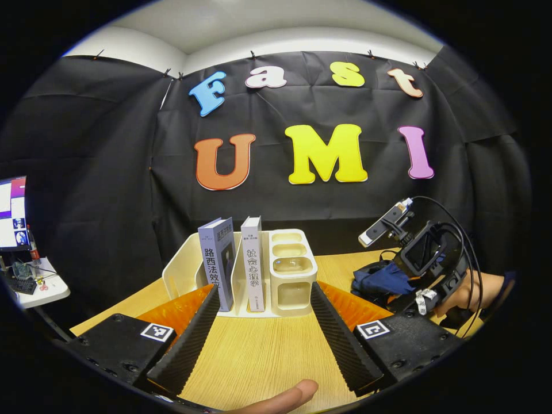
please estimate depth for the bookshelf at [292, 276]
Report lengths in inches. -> about 12.9 in
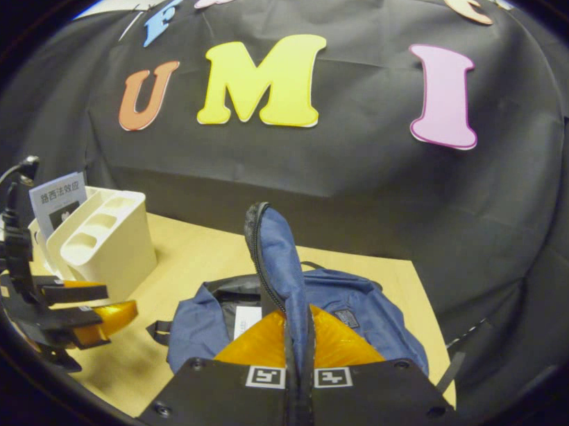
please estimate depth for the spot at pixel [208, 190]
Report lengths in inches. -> about 25.9 in
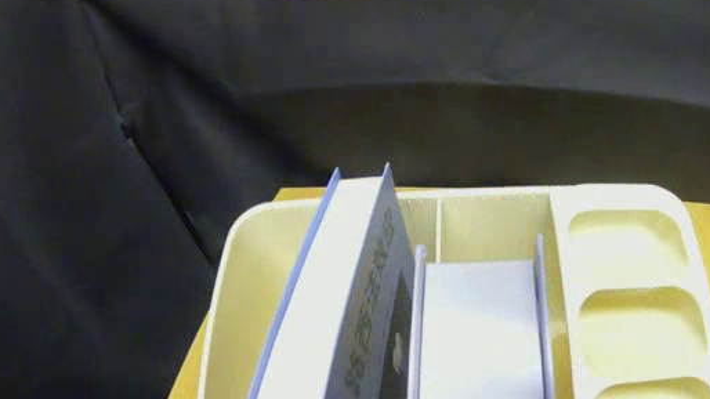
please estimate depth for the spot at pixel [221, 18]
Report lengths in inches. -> about 20.8 in
